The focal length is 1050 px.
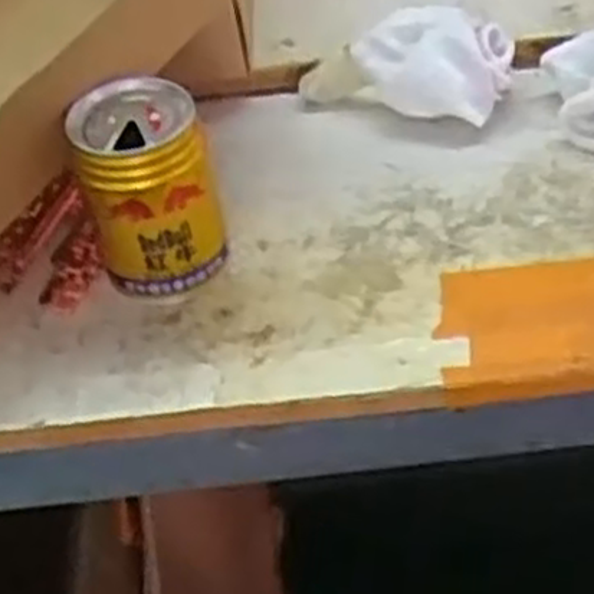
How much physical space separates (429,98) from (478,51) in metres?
0.040

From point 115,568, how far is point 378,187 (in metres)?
0.355

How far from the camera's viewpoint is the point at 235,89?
0.642m

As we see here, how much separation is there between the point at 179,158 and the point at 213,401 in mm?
112

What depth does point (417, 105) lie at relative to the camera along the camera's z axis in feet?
1.943

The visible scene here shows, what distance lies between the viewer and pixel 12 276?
21.32 inches

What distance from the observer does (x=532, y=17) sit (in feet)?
2.125

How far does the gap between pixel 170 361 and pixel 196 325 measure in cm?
2.4

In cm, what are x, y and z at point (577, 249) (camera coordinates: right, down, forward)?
(14.3, -2.4, 52.7)

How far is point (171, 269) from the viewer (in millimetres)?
516

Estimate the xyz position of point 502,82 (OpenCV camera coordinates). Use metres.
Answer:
(0.118, -0.122, 0.599)

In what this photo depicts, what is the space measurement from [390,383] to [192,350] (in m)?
0.098

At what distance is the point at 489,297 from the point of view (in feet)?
1.670

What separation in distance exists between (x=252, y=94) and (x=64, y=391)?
23.7cm

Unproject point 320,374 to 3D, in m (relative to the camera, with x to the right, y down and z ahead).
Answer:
(0.011, 0.036, 0.487)

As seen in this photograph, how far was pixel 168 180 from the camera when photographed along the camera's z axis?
489mm

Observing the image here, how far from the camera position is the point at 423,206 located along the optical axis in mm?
564

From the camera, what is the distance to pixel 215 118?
63.1 cm
